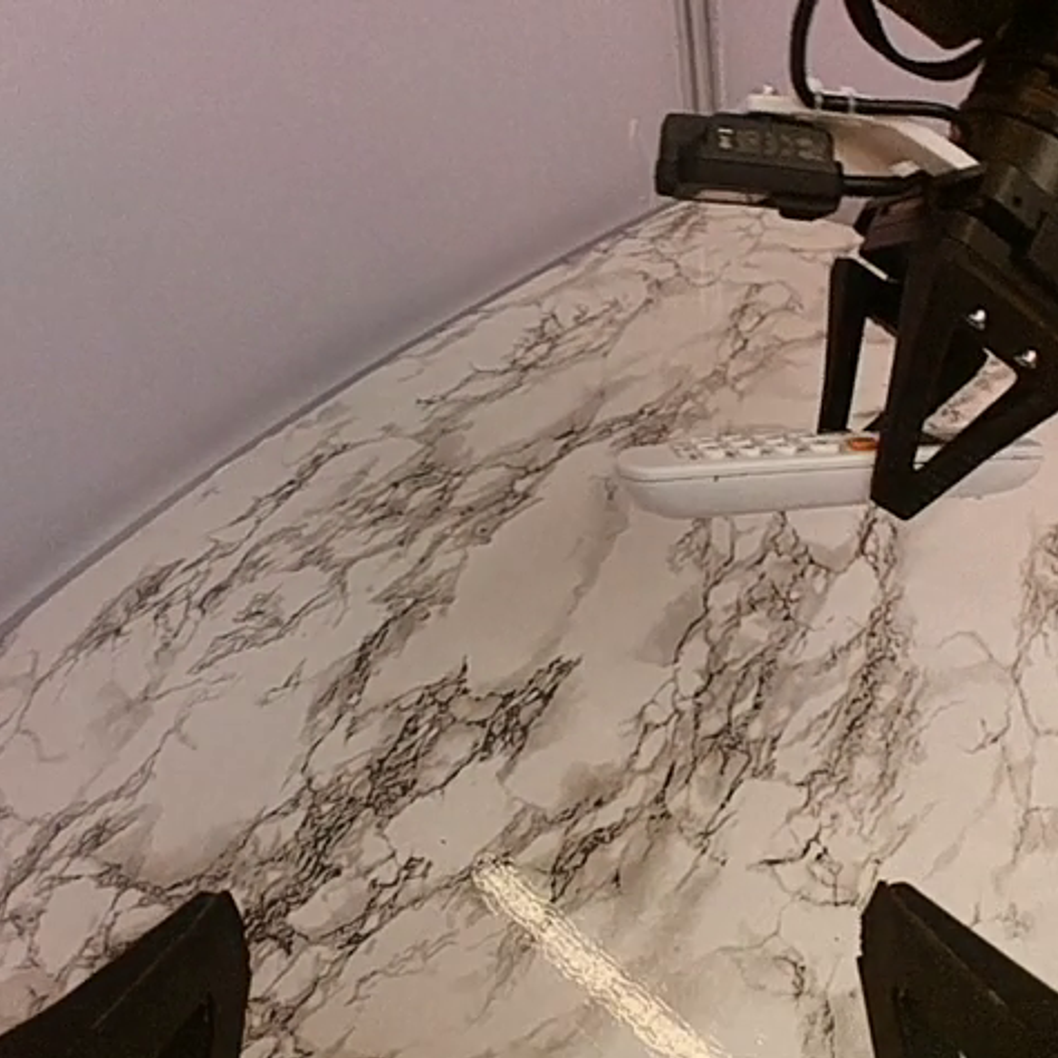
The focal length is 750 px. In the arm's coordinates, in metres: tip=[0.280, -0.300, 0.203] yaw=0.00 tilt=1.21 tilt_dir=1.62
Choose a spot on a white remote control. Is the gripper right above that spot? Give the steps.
White remote control: pixel (733, 474)
Spot straight below the gripper: below the image
Offset right in the image: about 0.049 m
Offset up in the image: about 0.138 m
Image right, in the arm's axes = (cos(yaw), sin(yaw)) = (cos(0.00), sin(0.00)) = (1.000, 0.000)
Image up, in the arm's axes = (-sin(yaw), cos(yaw)) = (0.000, 1.000)
Move = offset right * image right + offset up * image up = 0.049 * (1.000, 0.000) + 0.138 * (0.000, 1.000) = (0.049, 0.138) m
New position = tip + move = (0.280, -0.300) + (0.049, 0.138) = (0.329, -0.162) m
Distance to move = sqrt(0.049^2 + 0.138^2) = 0.146 m
Lined up (within 0.02 m)? 0.146 >= 0.02, so no
